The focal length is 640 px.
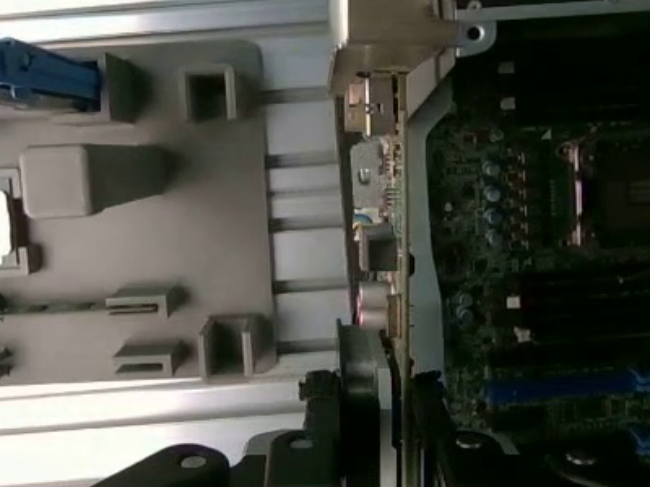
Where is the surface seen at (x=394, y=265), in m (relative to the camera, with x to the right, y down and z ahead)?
(0.016, 0.005, 0.151)

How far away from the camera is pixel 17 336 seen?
0.412m

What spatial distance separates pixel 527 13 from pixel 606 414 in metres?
0.281

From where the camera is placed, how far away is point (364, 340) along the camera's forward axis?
0.156 m

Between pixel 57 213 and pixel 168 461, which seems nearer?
pixel 168 461

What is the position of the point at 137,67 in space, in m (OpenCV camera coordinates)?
(-0.114, -0.107, 0.387)

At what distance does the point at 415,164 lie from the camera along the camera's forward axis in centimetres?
24.3

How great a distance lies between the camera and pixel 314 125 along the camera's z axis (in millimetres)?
394

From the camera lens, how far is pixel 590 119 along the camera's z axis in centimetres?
36.9

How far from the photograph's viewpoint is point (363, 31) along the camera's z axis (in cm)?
12.3

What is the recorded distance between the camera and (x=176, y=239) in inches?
15.79

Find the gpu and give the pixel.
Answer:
(382, 211)

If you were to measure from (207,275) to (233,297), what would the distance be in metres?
0.022

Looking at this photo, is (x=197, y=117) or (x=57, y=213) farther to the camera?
(x=197, y=117)

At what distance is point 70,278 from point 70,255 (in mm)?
14

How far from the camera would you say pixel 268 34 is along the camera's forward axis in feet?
1.268

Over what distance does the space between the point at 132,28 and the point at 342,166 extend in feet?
0.505

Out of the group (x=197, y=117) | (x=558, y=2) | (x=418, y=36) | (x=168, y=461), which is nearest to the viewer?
(x=168, y=461)
